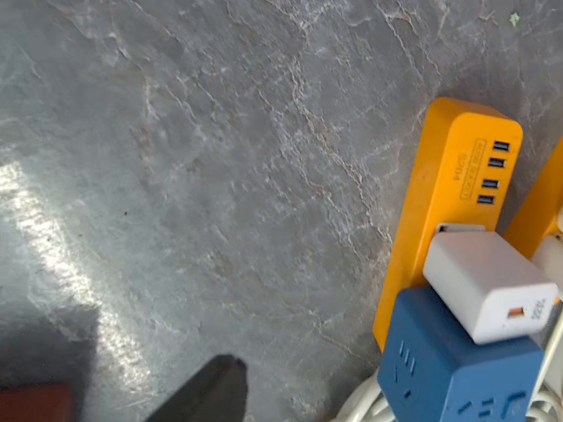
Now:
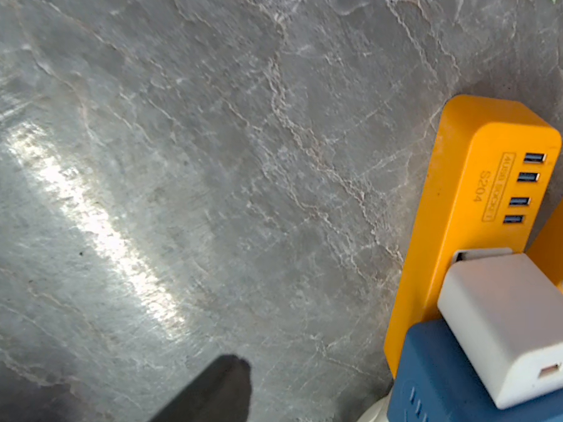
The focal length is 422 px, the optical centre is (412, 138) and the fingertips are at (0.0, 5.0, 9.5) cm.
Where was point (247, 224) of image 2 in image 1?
[263, 197]
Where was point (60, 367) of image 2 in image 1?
[90, 322]
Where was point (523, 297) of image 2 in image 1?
[494, 255]
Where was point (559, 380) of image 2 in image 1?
[525, 326]
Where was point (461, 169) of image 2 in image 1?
[443, 152]
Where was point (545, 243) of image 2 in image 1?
[514, 231]
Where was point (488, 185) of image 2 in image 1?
[464, 166]
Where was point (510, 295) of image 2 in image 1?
[483, 253]
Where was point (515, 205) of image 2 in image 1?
[487, 187]
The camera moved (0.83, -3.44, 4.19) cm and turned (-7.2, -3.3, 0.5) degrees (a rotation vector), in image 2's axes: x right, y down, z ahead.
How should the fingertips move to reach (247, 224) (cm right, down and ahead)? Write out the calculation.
Match in image 1: (263, 197)
Lens distortion: small
With the camera's turn undone = (263, 197) rotated by (7.2, 3.3, -0.5) degrees = (291, 144)
Disparity in y = 144 − 224 = -80 px
Pixels from centre = 144 − 138 = 6 px
Depth = (focal length × move down − pixels from centre × move ahead) / disparity = (422 × (-3.44) − 6 × 4.19) / (-80) = (-1451.68 − 25.14) / (-80) = -1476.82 / (-80) = 18.5 cm
Right of the camera ≈ -7.3 cm
Down from the camera ≈ 3.5 cm
Offset = (right, down, depth) − fingertips = (-7.3, 3.5, 18.5) − (0.0, 5.0, 9.5) = (-7.3, -1.5, 9.0) cm
Between the fingers? no
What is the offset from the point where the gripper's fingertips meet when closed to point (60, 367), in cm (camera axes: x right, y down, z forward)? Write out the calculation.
Match in image 1: (90, 322)
Lens distortion: small
With the camera's turn undone = (90, 322) rotated by (7.2, 3.3, -0.5) degrees = (141, 258)
Disparity in y = 258 − 367 = -109 px
Pixels from centre = 258 − 138 = 120 px
Depth = (focal length × move down − pixels from centre × move ahead) / disparity = (422 × (-3.44) − 120 × 4.19) / (-109) = (-1451.68 − 502.8) / (-109) = -1954.48 / (-109) = 17.9 cm
Right of the camera ≈ -15.0 cm
Down from the camera ≈ 9.1 cm
Offset = (right, down, depth) − fingertips = (-15.0, 9.1, 17.9) − (0.0, 5.0, 9.5) = (-15.0, 4.1, 8.4) cm
Between the fingers? no
